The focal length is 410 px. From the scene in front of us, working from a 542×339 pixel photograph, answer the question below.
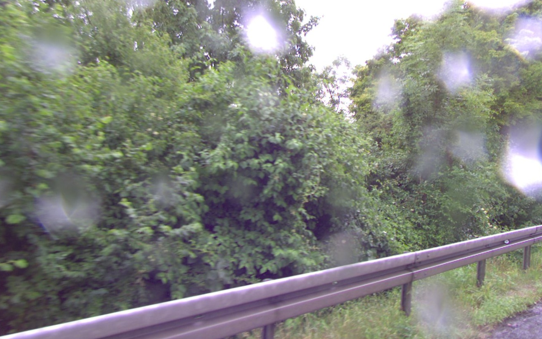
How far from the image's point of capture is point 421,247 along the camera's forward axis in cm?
773

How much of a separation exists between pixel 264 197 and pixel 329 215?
1295 mm

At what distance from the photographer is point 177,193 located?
13.7 ft

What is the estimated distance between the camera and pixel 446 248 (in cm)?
806

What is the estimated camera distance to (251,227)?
4868mm

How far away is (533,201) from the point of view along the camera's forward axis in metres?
11.6

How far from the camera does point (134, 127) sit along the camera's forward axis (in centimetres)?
485

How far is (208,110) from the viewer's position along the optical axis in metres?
5.91

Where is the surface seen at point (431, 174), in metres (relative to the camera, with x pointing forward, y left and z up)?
(8.78, -3.42, -0.10)

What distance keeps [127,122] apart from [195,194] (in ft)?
4.20

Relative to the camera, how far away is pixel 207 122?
5.60 m

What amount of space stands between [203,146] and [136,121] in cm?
91

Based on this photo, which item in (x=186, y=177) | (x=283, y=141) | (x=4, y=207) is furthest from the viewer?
(x=283, y=141)

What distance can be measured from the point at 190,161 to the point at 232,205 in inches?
41.6

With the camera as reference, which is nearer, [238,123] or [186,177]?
[186,177]

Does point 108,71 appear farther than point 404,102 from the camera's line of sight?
No

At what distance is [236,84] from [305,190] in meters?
1.59

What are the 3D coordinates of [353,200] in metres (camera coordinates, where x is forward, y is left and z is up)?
(5.04, -1.01, -0.37)

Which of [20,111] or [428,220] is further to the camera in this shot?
[428,220]

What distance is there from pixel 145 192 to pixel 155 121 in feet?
2.94

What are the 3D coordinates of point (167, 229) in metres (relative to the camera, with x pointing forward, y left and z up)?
(4.08, 1.05, -0.59)

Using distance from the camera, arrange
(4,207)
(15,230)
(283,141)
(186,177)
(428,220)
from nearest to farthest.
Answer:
(4,207) < (15,230) < (186,177) < (283,141) < (428,220)

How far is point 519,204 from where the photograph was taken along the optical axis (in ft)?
37.4
